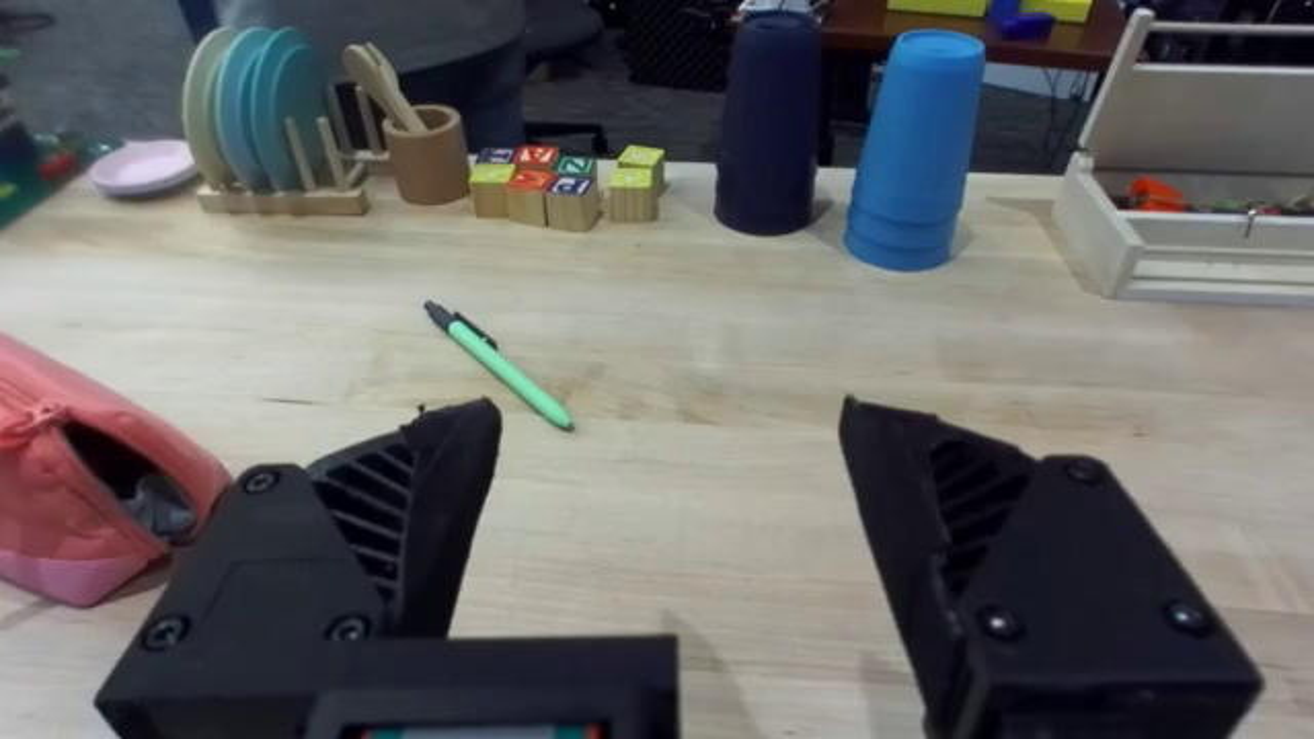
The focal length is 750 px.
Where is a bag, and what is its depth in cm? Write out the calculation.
Location: (111, 485)
Endpoints: (20, 585), (120, 396)
Size in pixels = √((120 − 20)² + (585 − 396)²) = 214 px
Real size ≈ 9.0 cm
Depth = focal length × real size / size in pixels = 750 × 9.0 / 214 = 31.5 cm
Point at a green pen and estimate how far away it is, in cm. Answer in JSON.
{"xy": [477, 341], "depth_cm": 43.9}
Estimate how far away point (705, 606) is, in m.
0.318
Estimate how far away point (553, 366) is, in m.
0.436
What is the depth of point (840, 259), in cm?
52.3
